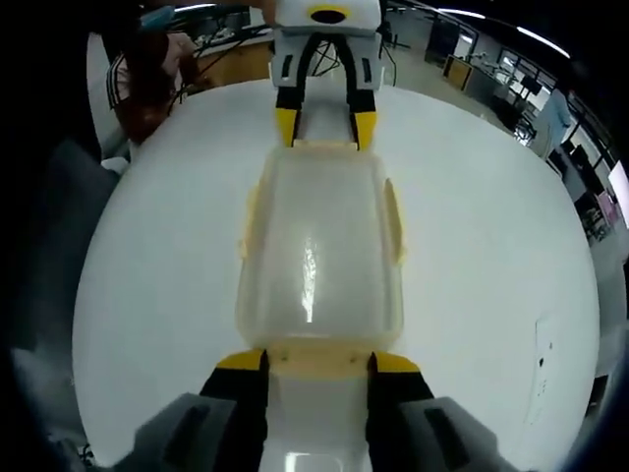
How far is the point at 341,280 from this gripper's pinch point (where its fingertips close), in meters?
0.037

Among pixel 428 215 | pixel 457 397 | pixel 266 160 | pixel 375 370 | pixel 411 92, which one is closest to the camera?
pixel 375 370

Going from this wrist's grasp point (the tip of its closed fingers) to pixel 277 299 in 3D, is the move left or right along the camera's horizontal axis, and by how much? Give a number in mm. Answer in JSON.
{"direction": "left", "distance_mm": 36}

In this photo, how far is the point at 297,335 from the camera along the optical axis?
0.121m

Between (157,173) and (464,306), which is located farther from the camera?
(157,173)

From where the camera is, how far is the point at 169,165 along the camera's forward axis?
0.657ft

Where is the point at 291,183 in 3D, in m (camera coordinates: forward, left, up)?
(0.176, 0.021, 0.060)

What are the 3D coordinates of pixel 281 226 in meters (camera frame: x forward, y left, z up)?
(0.149, 0.025, 0.018)

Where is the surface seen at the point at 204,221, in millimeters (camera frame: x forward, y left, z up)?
(165, 99, 26)

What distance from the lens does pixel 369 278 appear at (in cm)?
13.8

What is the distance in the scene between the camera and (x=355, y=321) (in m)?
0.127

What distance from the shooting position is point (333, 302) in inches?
5.10

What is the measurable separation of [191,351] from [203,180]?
0.165m

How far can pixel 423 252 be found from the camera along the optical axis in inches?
6.12

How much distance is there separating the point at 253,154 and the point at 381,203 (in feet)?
0.470

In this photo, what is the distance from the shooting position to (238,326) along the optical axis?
0.130m

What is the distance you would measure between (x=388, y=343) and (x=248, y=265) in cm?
11.2

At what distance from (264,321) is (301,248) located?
55mm

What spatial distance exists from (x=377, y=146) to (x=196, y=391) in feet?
0.969

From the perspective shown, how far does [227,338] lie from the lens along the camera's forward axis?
0.127 m

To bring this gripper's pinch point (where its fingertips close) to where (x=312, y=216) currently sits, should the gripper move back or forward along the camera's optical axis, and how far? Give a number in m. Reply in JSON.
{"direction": "forward", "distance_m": 0.025}

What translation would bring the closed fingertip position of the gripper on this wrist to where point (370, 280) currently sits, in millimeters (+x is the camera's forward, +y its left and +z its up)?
(10, -26, 35)

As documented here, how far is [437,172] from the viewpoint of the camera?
0.197 meters

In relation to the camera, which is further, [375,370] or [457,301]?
[457,301]

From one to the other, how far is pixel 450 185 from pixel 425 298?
140 mm

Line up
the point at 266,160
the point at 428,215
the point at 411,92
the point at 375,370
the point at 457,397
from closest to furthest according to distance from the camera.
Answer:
1. the point at 375,370
2. the point at 457,397
3. the point at 428,215
4. the point at 266,160
5. the point at 411,92
